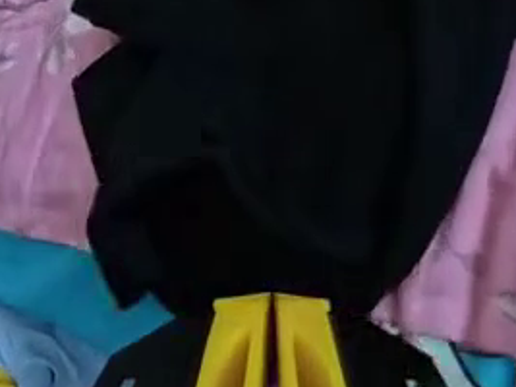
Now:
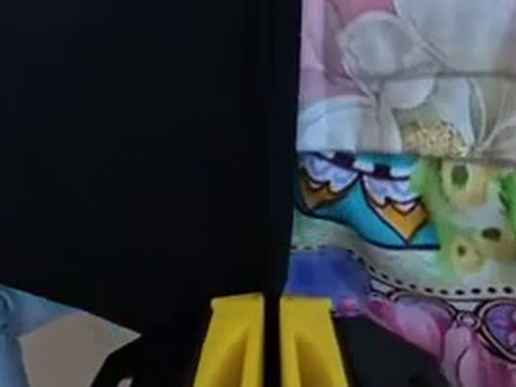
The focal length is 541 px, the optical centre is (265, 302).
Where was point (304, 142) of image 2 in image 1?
out of view
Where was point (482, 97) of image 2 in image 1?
out of view
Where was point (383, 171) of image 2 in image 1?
out of view
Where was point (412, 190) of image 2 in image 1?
out of view
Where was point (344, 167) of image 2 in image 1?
out of view
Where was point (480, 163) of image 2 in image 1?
out of view
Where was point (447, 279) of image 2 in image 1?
out of view
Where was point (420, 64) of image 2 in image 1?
out of view
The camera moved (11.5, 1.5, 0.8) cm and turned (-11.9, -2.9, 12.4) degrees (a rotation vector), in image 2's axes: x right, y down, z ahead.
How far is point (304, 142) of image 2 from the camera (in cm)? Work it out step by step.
Match in image 1: out of view, so can't triangulate
Estimated depth ~ 20.6 cm
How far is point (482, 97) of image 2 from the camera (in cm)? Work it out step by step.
Match in image 1: out of view, so can't triangulate
Estimated depth ~ 16.3 cm
